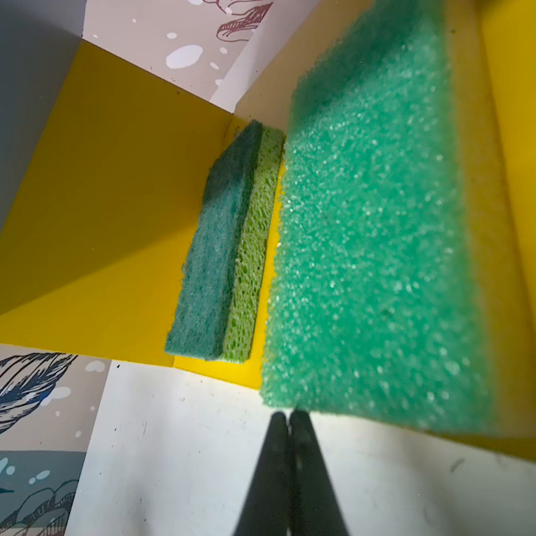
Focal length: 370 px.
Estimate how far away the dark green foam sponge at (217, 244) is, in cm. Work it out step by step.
Actual span ≈ 11.4 cm
Opposite edges: (191, 357), (244, 129)
Span in pixels = √((244 - 191)² + (357 - 129)²) = 234 px
Depth = focal length · actual span / span in pixels = 370 · 11.4 / 234 = 18.0 cm
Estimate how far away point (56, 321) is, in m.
0.226
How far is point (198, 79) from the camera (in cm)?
52.4
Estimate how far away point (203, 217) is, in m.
0.222
